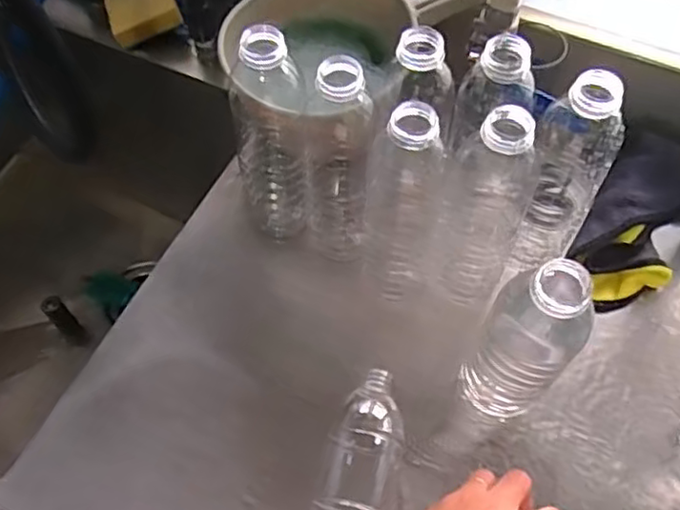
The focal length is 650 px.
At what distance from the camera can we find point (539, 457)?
0.511m

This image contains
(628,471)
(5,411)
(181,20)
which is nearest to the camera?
(628,471)

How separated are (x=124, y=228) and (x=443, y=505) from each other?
0.800m

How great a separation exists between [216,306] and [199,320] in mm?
20

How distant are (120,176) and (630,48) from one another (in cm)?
74.5

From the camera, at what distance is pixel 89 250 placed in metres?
1.056

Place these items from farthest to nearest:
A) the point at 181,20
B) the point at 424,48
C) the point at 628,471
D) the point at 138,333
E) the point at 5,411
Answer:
the point at 5,411
the point at 181,20
the point at 138,333
the point at 628,471
the point at 424,48

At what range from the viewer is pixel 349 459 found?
0.492 m

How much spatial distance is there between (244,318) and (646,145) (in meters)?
0.406

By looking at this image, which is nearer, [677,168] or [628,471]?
[628,471]

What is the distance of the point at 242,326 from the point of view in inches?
22.14

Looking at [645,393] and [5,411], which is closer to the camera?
[645,393]

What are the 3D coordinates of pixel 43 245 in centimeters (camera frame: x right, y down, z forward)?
(-45.8, -1.5, 100.7)

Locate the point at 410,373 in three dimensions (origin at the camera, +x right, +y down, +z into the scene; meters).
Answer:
(0.061, 0.103, 0.565)

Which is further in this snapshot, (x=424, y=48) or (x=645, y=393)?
(x=645, y=393)

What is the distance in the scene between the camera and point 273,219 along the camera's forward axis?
0.612 meters

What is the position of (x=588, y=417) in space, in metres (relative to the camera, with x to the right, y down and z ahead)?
(0.202, 0.132, 0.525)

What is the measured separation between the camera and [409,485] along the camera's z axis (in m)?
0.498

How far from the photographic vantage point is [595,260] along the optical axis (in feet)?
1.898

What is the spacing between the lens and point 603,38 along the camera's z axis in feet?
1.952

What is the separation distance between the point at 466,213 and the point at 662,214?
0.191 metres

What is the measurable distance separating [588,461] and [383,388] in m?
0.171

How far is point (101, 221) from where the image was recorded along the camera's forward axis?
1.046 metres
